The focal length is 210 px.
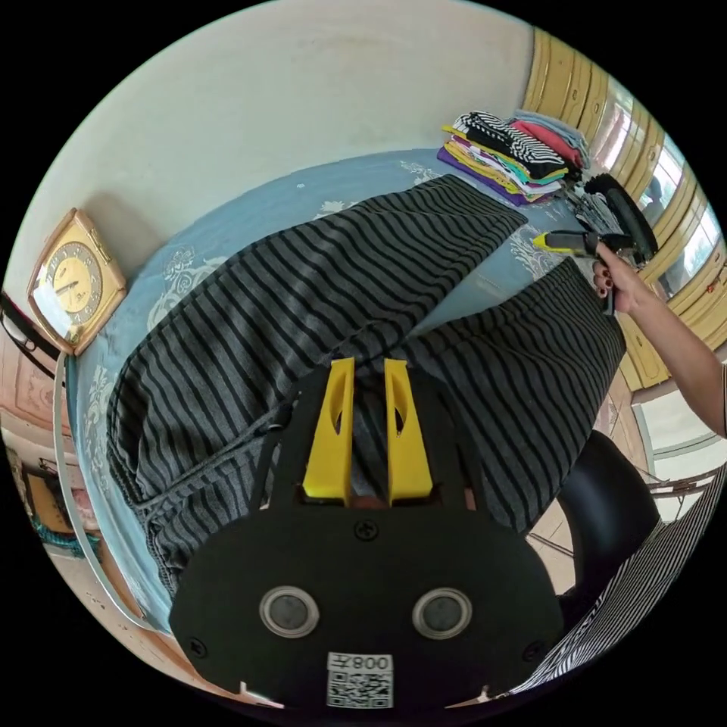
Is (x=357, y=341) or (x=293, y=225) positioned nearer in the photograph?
(x=357, y=341)

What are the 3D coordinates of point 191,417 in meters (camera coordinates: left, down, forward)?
(0.294, 0.082, 0.282)

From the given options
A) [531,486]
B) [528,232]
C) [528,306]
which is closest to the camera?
[531,486]

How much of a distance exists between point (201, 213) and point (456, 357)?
36.11 inches

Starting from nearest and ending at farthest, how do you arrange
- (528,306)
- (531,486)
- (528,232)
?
(531,486)
(528,306)
(528,232)

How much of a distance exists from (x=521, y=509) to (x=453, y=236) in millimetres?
565

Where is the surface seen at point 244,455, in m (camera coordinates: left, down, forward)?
(0.170, 0.122, 0.258)

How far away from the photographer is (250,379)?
0.304 metres

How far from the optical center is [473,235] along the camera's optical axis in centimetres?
42.6

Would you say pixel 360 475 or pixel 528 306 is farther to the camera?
pixel 528 306

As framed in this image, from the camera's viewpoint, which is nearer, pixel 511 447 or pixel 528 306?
pixel 511 447

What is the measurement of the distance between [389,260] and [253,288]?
0.271m

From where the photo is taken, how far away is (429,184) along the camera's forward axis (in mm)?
491

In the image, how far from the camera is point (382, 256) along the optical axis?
0.389 m

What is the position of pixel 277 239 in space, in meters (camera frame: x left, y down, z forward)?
(0.183, -0.270, 0.375)

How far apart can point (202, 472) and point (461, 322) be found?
0.484 m

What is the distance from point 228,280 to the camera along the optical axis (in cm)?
35.1

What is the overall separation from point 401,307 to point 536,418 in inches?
11.87

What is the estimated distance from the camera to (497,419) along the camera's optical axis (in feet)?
0.940

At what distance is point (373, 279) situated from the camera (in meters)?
0.372

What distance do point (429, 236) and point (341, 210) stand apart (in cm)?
24.9

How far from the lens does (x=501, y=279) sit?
1.307ft

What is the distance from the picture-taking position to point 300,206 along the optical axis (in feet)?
1.564
